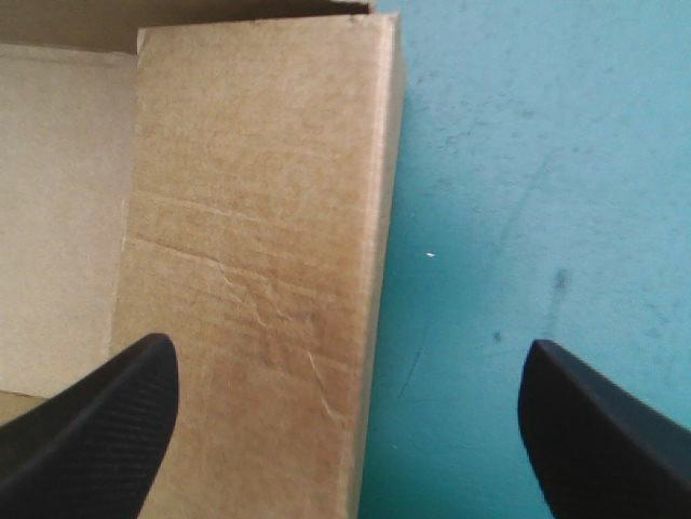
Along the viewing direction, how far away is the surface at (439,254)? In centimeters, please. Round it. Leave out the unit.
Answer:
25
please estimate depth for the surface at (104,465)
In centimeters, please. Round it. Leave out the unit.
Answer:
9
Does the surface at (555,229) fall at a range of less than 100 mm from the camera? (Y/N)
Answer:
N
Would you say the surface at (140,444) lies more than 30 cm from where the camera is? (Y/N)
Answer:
N
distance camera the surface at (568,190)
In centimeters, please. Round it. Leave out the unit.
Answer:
24
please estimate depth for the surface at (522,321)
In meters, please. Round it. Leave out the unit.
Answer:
0.24
